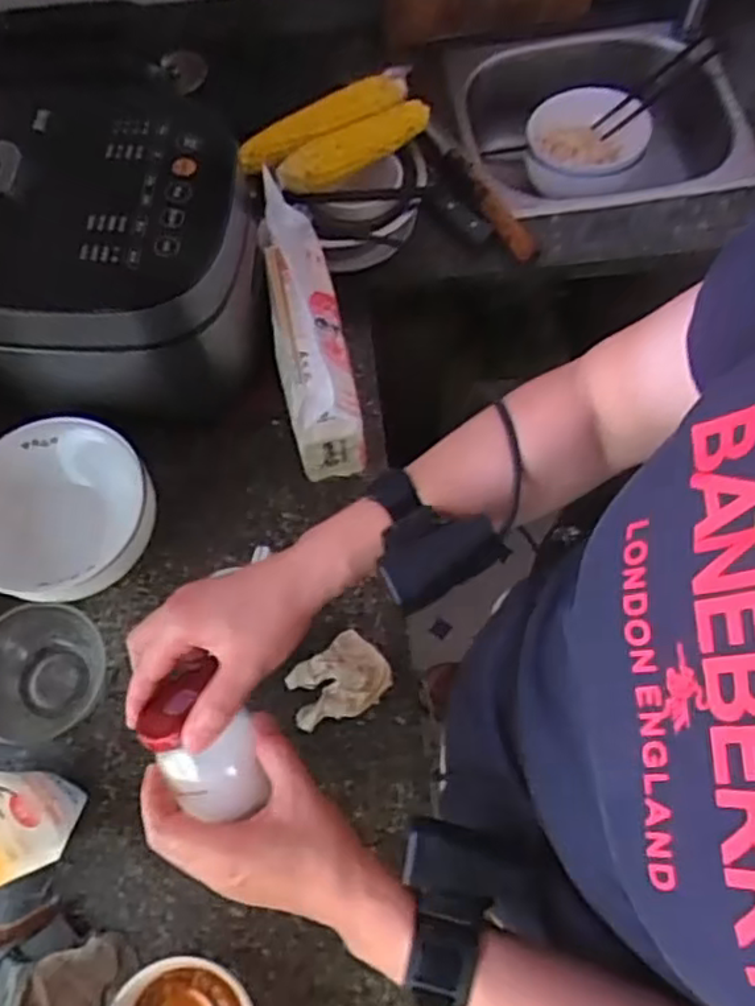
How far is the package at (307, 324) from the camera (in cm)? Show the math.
Opposite edges: (269, 170), (337, 477)
Actual size ≈ 32.0 cm
Size in the image = √((337 − 269)² + (477 − 170)²) = 314 px
Focal length ≈ 790 px
Distance from the camera = focal length × actual size ÷ size in the image = 790 × 32.0 ÷ 314 = 80.5 cm
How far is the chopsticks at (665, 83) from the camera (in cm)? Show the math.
Opposite edges: (598, 136), (712, 43)
Actual size ≈ 19.7 cm
Size in the image = √((712 − 598)² + (136 − 43)²) = 147 px
Distance from the camera = focal length × actual size ÷ size in the image = 790 × 19.7 ÷ 147 = 105.9 cm
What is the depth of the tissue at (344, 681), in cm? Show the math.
Opposite edges: (296, 725), (387, 660)
Actual size ≈ 10.3 cm
Size in the image = √((387 − 296)² + (725 − 660)²) = 112 px
Distance from the camera = focal length × actual size ÷ size in the image = 790 × 10.3 ÷ 112 = 72.7 cm
